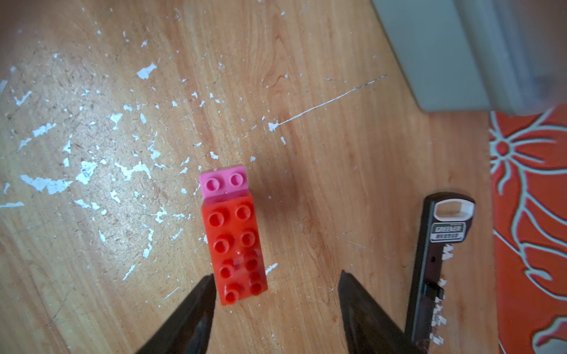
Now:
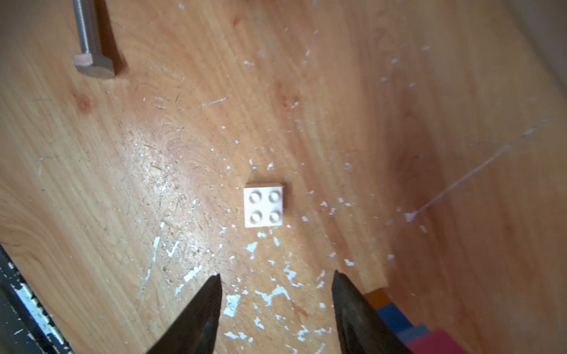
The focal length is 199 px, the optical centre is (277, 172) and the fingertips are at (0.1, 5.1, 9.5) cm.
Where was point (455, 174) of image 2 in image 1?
[313, 100]
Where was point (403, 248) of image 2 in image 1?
[264, 154]
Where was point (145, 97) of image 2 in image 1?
out of view
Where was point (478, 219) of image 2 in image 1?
[328, 143]
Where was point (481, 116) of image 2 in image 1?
[335, 58]
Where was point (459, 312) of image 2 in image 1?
[308, 221]
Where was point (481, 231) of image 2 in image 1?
[330, 154]
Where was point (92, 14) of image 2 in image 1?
out of view
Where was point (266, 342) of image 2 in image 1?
[120, 217]
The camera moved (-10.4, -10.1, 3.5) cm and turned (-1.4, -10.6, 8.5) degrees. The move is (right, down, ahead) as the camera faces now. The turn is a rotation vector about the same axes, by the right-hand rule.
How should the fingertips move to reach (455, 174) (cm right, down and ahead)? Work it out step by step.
Match in image 1: (313, 100)
Lens distortion: small
With the camera's turn undone = (313, 100) rotated by (1.4, 10.6, -8.5) degrees = (341, 83)
Shift in x = 341 − 455 = -114 px
Pixels from centre = 341 − 277 = 64 px
Depth = (focal length × move right − pixels from centre × move ahead) / shift = (199 × (-10.4) − 64 × 3.5) / (-114) = (-2069.6 − 224) / (-114) = -2293.6 / (-114) = 20.1 cm
Right of the camera = (x − centre x) × depth / focal length = (455 − 277) × 20.1 / 199 = 18.0 cm
Down from the camera = (y − centre y) × depth / focal length = (174 − 172) × 20.1 / 199 = 0.2 cm
Offset = (right, down, depth) − fingertips = (18.0, 0.2, 20.1) − (0.1, 5.1, 9.5) = (17.9, -4.9, 10.6) cm
Between the fingers? no
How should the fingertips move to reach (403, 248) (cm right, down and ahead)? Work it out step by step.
Match in image 1: (264, 154)
Lens distortion: small
With the camera's turn undone = (264, 154) rotated by (1.4, 10.6, -8.5) degrees = (298, 148)
Shift in x = 298 − 403 = -105 px
Pixels from centre = 298 − 277 = 21 px
Depth = (focal length × move right − pixels from centre × move ahead) / shift = (199 × (-10.4) − 21 × 3.5) / (-105) = (-2069.6 − 73.5) / (-105) = -2143.1 / (-105) = 20.4 cm
Right of the camera ≈ 12.9 cm
Down from the camera ≈ 7.3 cm
Offset = (right, down, depth) − fingertips = (12.9, 7.3, 20.4) − (0.1, 5.1, 9.5) = (12.8, 2.2, 10.9) cm
Between the fingers? no
